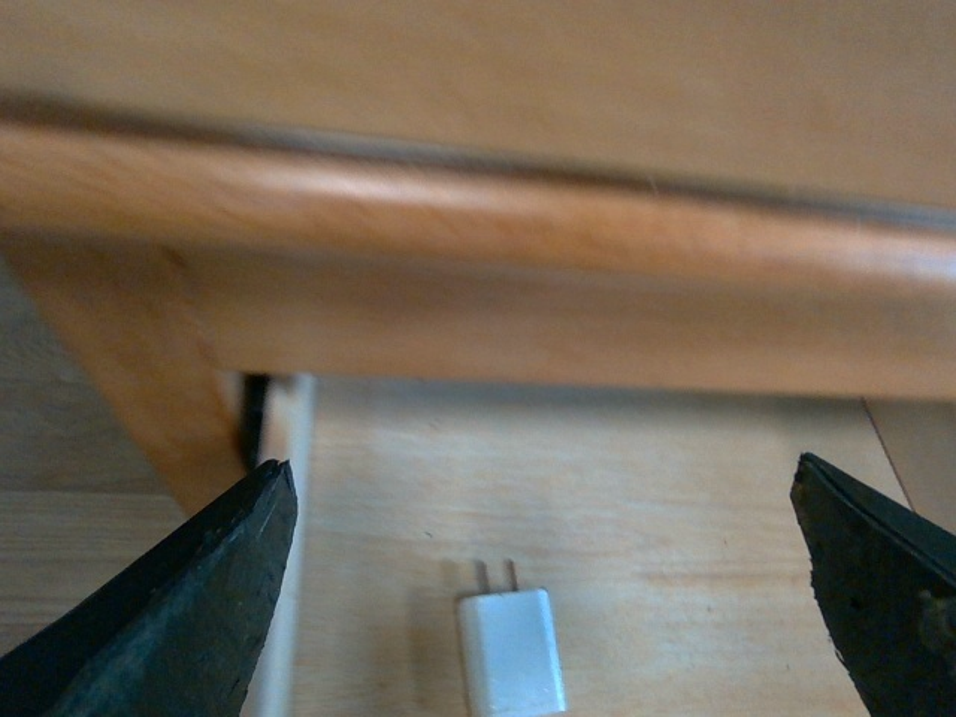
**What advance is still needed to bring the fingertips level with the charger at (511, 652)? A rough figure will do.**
8 centimetres

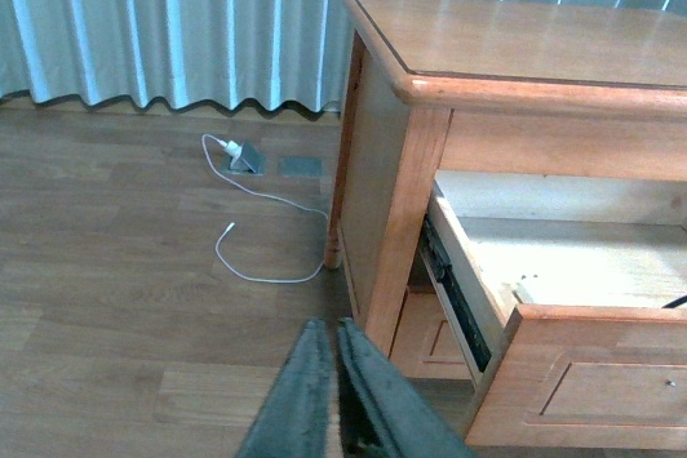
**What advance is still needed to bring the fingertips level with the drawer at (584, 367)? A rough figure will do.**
18 centimetres

